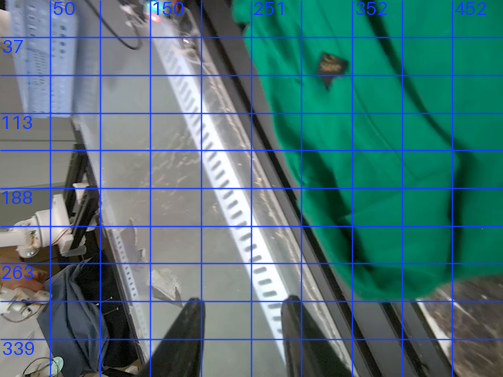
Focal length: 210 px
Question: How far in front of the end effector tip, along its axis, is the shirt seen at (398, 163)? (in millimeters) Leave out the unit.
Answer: 31

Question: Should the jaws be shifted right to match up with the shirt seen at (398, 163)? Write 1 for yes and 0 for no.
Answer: 1

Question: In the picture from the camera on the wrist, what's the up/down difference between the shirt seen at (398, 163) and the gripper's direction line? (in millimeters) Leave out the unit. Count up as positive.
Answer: 53

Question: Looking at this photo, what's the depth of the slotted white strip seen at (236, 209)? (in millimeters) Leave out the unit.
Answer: 216

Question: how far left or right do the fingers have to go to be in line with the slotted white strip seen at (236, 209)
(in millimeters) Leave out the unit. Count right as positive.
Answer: -8

